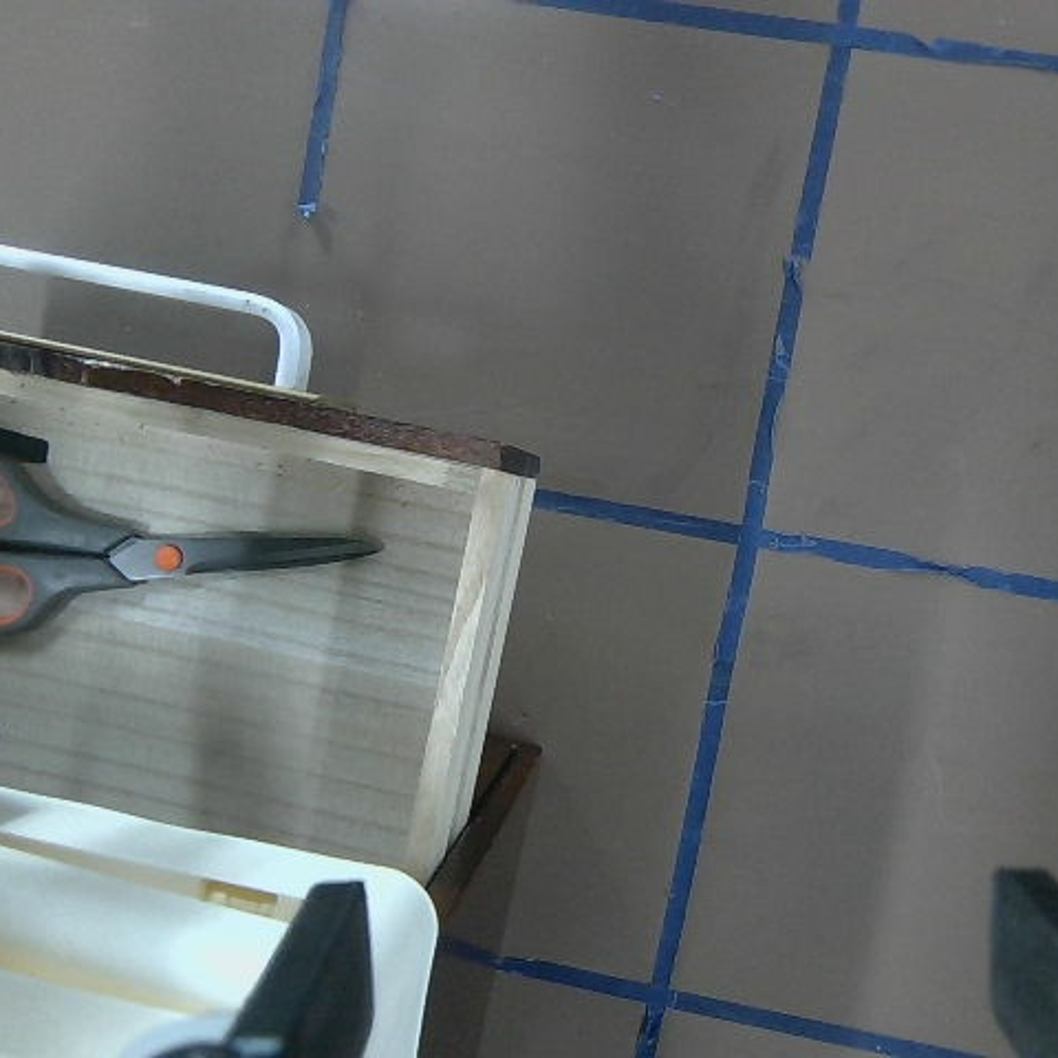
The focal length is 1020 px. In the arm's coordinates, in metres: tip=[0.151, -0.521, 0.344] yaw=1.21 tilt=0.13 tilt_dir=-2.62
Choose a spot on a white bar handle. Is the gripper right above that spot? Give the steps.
White bar handle: at (296, 347)
Where the gripper would land: (695, 637)
Offset right in the image ≈ -0.137 m
Offset up in the image ≈ 0.122 m
Image right, in the arm's axes = (cos(yaw), sin(yaw)) = (cos(1.21), sin(1.21)) = (0.353, 0.936)
Image up, in the arm's axes = (-sin(yaw), cos(yaw)) = (-0.936, 0.353)
Move = offset right · image right + offset up · image up = -0.137 · (0.353, 0.936) + 0.122 · (-0.936, 0.353) = (-0.163, -0.085) m
New position = tip + move = (0.151, -0.521) + (-0.163, -0.085) = (-0.012, -0.606) m
Length of the move = √((-0.163)² + (-0.085)²) = 0.184 m
Lined up (within 0.02 m)? 0.184 ≥ 0.02, so no
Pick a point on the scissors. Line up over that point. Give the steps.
Scissors: at (16, 556)
Where the gripper would land: (695, 637)
Offset right in the image ≈ -0.263 m
Offset up in the image ≈ 0.049 m
Image right, in the arm's axes = (cos(yaw), sin(yaw)) = (cos(1.21), sin(1.21)) = (0.353, 0.936)
Image up, in the arm's axes = (-sin(yaw), cos(yaw)) = (-0.936, 0.353)
Move = offset right · image right + offset up · image up = -0.263 · (0.353, 0.936) + 0.049 · (-0.936, 0.353) = (-0.139, -0.229) m
New position = tip + move = (0.151, -0.521) + (-0.139, -0.229) = (0.012, -0.750) m
Length of the move = √((-0.139)² + (-0.229)²) = 0.268 m
Lined up before the move (within 0.02 m)? 0.268 ≥ 0.02, so no
